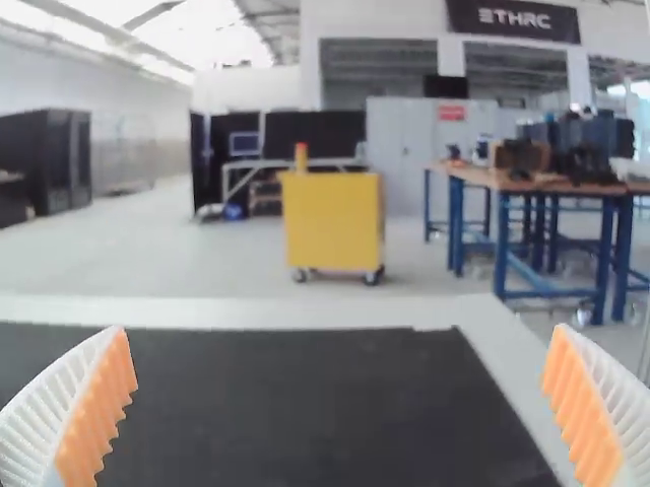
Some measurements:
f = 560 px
**Question:** Farther one, the point at x=474, y=457 or the point at x=429, y=342? Answer in a sentence.
**Answer:** The point at x=429, y=342 is the more distant one.

**Question:** Which is the more distant of the point at x=212, y=229 and the point at x=200, y=121? Answer in a sentence.
**Answer:** I think the point at x=200, y=121.

**Question:** So is the point at x=388, y=283 further from the camera than 8 m, would you say?
**Answer:** no

**Question:** Give an estimate of the distance between the point at x=80, y=262 and the point at x=200, y=121. Answer in a sentence.
**Answer:** My estimate is 3.56 m.

**Question:** Estimate depth: the point at x=80, y=262. Tell me briefly.
**Answer:** Depth: 4.63 m.

**Question:** Please report the distance between the lens and the point at x=349, y=281. Answer in a sentence.
**Answer:** I'd estimate 4.55 m.

**Question:** What's the distance between the point at x=474, y=457 and the point at x=212, y=229? Answer in a sentence.
**Answer:** It's about 6.24 m.

